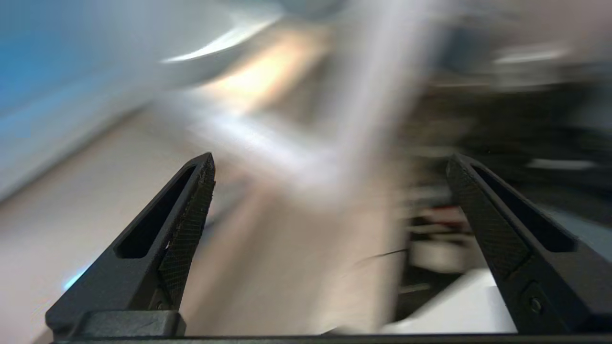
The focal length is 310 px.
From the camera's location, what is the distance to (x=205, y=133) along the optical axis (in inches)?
19.85

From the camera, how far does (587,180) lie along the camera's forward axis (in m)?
0.430

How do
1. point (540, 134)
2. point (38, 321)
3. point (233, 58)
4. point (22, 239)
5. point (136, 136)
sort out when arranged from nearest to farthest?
point (38, 321), point (22, 239), point (540, 134), point (136, 136), point (233, 58)

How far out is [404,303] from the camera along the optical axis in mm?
480

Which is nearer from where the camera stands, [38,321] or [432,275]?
[38,321]

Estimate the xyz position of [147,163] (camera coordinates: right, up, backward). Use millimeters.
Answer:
(-239, 18, -465)

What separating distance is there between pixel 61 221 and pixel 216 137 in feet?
0.757

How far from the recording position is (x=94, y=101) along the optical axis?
1.518ft

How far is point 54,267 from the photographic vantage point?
13.81 inches

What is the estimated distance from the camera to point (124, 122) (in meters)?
0.492

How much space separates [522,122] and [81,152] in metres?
0.614

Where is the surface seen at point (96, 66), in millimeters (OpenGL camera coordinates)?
(-326, 170, -482)

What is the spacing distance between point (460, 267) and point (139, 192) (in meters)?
0.501

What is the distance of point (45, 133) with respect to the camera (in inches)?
16.09

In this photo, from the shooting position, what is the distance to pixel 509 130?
1.438 feet

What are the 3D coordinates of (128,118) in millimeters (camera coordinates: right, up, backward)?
(-284, 91, -496)

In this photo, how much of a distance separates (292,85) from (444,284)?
483 mm

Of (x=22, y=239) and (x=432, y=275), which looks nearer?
(x=22, y=239)

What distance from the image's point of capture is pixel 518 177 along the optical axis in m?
0.464

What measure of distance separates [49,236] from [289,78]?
0.514 m

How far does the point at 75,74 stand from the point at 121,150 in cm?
14.1

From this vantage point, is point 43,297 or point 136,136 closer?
point 43,297

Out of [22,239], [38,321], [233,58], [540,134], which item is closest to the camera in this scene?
[38,321]
